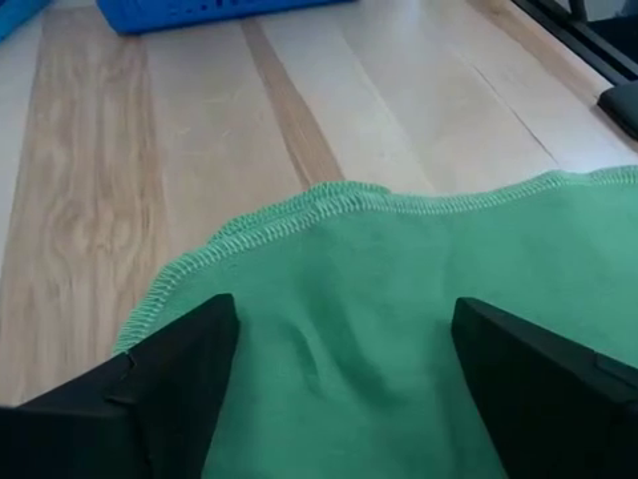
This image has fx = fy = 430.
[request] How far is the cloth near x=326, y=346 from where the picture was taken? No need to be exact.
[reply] 4 inches
